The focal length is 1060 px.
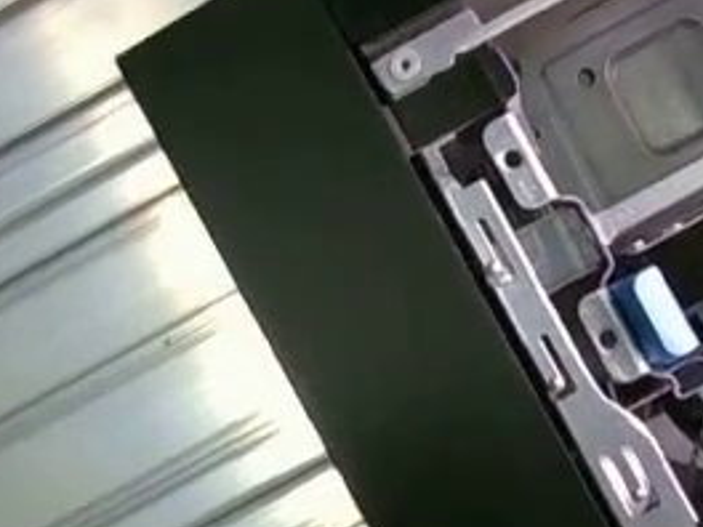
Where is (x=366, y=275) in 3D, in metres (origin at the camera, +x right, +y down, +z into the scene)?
(0.003, 0.002, 0.177)

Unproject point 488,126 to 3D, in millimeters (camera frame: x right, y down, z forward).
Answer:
(25, -24, 187)

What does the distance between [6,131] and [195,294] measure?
0.085m

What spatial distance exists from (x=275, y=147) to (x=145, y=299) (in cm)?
20.2

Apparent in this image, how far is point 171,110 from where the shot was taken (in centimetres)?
18.3

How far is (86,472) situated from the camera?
0.374m

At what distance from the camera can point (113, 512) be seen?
37.3cm

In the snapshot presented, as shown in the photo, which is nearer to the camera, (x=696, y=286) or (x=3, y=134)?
(x=696, y=286)

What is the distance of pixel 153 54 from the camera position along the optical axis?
0.600ft

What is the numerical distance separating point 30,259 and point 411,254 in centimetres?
23.4

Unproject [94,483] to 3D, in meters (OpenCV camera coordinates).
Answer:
(-0.085, 0.074, 0.374)

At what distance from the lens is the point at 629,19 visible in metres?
0.336

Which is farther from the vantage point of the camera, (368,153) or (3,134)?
(3,134)

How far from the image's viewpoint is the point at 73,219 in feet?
1.234

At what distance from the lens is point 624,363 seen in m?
0.184

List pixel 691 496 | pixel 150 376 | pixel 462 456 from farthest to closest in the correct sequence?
pixel 150 376 → pixel 691 496 → pixel 462 456

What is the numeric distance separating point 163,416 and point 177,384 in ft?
0.038

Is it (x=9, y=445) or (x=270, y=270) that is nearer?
(x=270, y=270)

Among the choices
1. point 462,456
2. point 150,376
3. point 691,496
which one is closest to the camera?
point 462,456

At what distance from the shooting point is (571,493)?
0.171m

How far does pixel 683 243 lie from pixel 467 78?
1.98 inches

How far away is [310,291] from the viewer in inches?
7.05

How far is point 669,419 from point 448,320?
0.130 metres
